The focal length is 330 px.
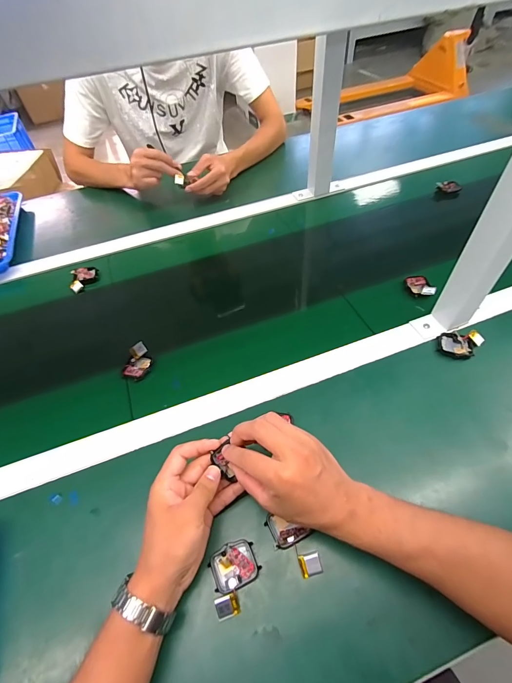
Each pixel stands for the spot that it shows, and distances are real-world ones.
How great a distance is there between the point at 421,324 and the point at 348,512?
323mm

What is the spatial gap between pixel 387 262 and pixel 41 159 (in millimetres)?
2060

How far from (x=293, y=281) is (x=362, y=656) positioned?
95.6 centimetres

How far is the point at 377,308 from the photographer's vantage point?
543 mm

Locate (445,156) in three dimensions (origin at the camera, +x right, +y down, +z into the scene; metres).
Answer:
(0.407, -0.397, 0.713)

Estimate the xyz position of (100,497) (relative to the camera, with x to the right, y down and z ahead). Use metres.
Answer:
(-0.183, 0.183, 0.390)

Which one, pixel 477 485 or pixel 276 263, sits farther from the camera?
pixel 276 263

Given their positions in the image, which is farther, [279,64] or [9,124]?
[9,124]

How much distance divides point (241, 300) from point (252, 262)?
0.436ft

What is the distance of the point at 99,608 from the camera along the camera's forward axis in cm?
32.5

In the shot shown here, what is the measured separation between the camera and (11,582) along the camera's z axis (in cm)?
34.2

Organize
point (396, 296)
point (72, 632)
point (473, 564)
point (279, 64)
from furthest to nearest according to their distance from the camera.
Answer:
point (279, 64) → point (396, 296) → point (72, 632) → point (473, 564)

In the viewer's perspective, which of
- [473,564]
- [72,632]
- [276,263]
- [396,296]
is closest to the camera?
[473,564]

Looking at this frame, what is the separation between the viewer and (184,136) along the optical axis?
89.8 centimetres

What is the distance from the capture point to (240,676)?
0.292 m

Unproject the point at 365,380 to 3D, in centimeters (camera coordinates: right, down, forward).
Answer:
(15.1, 5.3, 45.5)

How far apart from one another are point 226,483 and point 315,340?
0.304 metres

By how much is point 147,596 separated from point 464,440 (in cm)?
37.9

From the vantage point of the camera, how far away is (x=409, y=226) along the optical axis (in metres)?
0.800

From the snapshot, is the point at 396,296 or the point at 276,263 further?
the point at 276,263

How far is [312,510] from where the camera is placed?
293mm

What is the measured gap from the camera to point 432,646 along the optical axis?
292 millimetres

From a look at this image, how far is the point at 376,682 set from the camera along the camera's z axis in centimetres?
28.7
